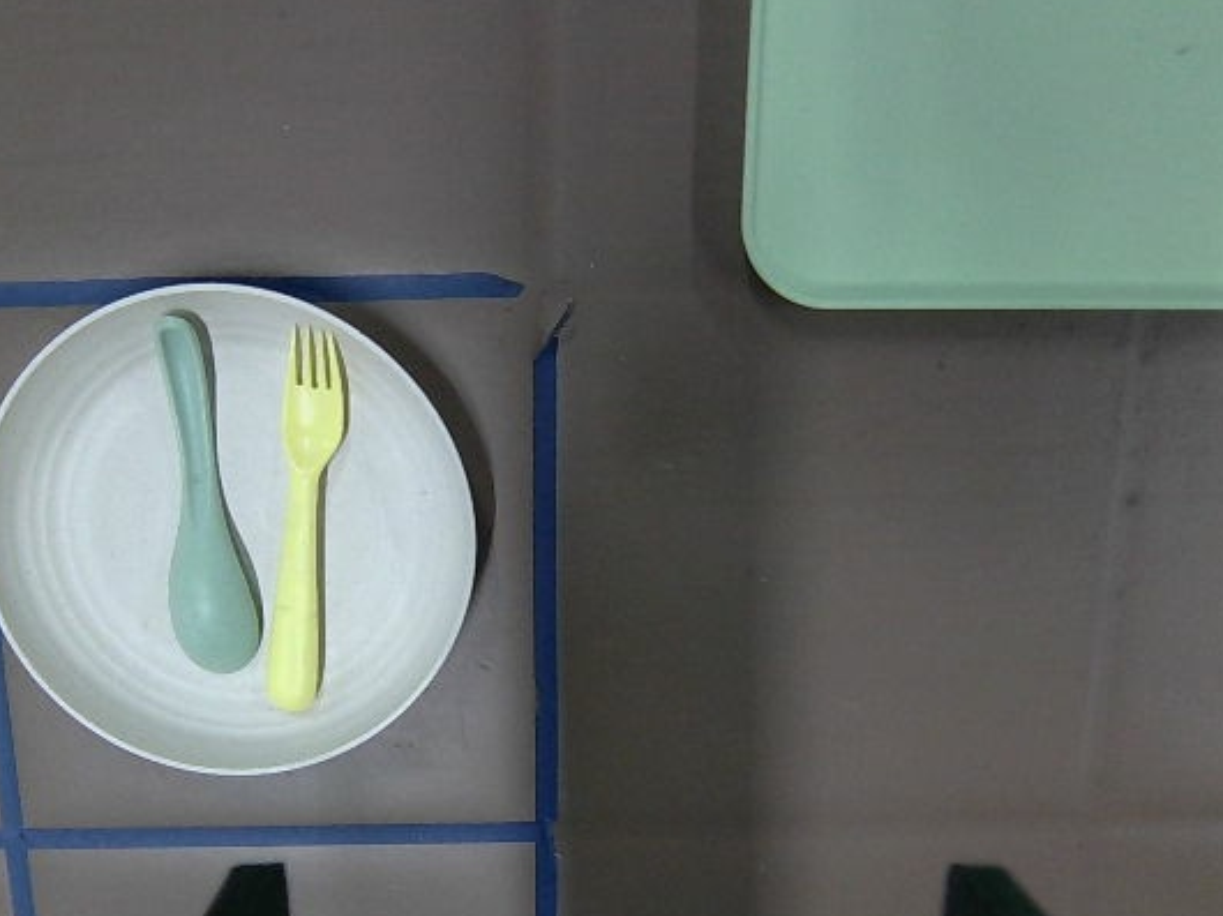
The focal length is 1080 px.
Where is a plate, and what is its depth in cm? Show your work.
Position in the image: (79, 469)
Edges: (224, 284), (224, 774)
Span in the image = 774 − 284 = 490 px
Physical span ≈ 20.8 cm
Distance from the camera = focal length × physical span / span in the image = 1080 × 20.8 / 490 = 45.8 cm
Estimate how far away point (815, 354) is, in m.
0.438
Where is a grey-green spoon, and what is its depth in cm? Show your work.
Position in the image: (213, 584)
Edges: (203, 357), (217, 670)
Span in the image = √((217 − 203)² + (670 − 357)²) = 313 px
Physical span ≈ 13.4 cm
Distance from the camera = focal length × physical span / span in the image = 1080 × 13.4 / 313 = 46.2 cm
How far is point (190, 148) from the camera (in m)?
0.418
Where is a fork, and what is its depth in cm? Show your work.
Position in the image: (317, 370)
Edges: (297, 710), (318, 330)
Span in the image = √((318 − 297)² + (710 − 330)²) = 381 px
Physical span ≈ 16.1 cm
Distance from the camera = focal length × physical span / span in the image = 1080 × 16.1 / 381 = 45.6 cm
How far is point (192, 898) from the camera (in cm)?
49.8
